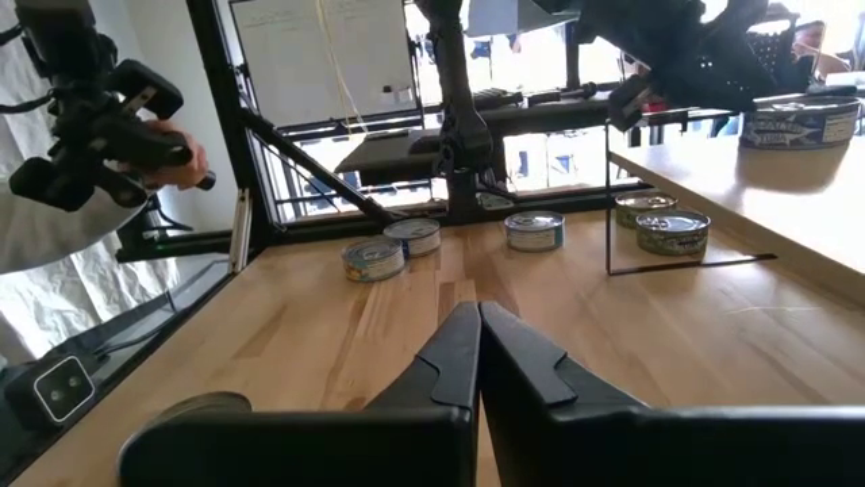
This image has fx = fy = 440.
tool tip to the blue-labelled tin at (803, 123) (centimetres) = 41.0
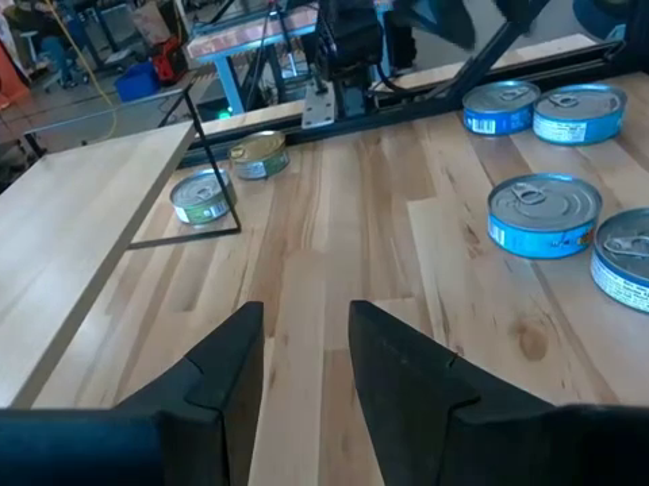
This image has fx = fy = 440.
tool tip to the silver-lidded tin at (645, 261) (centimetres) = 31.5
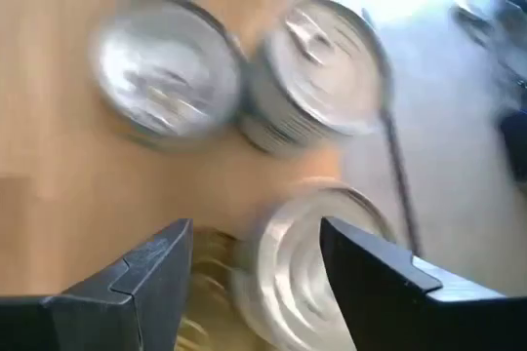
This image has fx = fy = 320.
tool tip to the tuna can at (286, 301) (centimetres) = 12.2
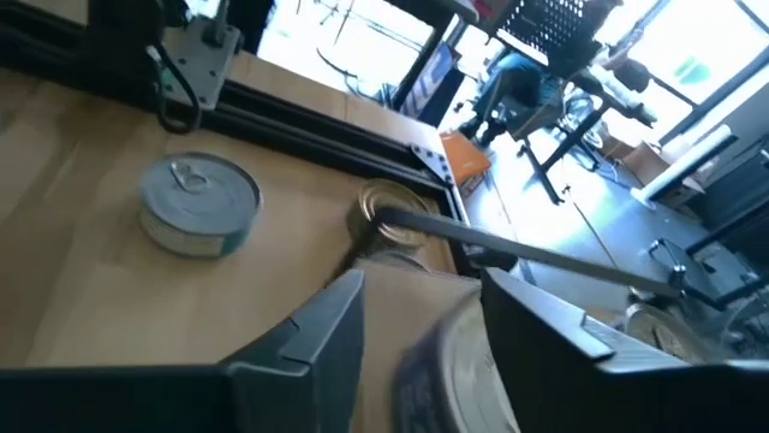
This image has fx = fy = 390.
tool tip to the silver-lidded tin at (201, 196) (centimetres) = 24.4
